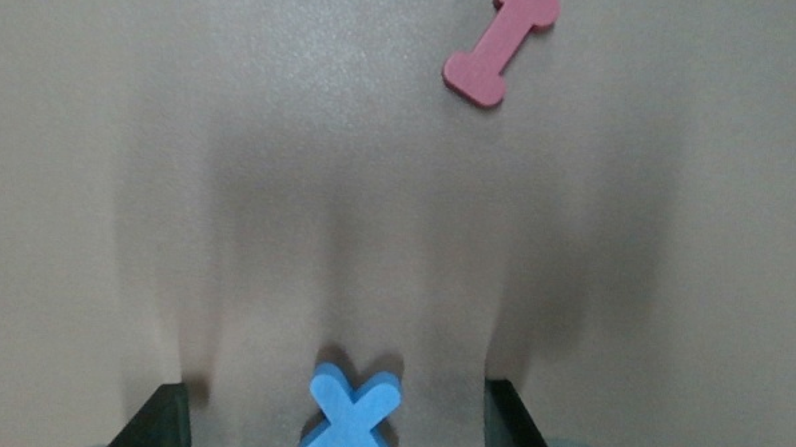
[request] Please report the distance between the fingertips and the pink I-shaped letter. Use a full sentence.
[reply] The pink I-shaped letter lies roughly 11.5 cm from the fingertips.
